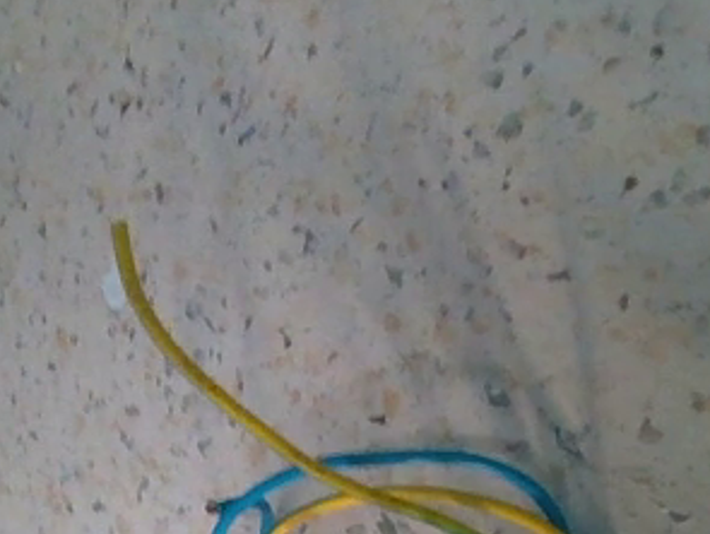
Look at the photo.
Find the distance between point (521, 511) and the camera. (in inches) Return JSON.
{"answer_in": 4.5}
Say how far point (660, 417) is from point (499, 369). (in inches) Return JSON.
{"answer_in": 0.9}
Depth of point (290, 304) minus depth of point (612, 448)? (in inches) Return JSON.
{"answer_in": 1.4}
